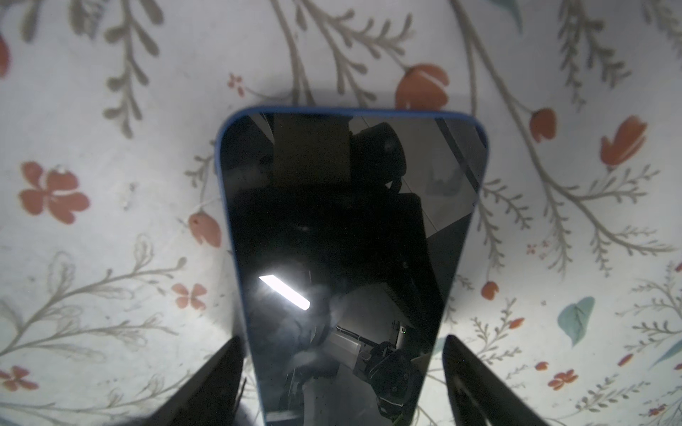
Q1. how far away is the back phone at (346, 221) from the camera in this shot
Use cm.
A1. 7.7

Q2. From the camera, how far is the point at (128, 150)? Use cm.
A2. 6.4

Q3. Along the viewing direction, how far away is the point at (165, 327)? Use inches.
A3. 3.5

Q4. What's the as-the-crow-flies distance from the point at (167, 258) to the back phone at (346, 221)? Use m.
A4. 0.059

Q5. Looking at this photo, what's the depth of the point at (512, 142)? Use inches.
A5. 3.0

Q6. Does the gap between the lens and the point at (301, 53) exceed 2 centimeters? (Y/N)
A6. Y

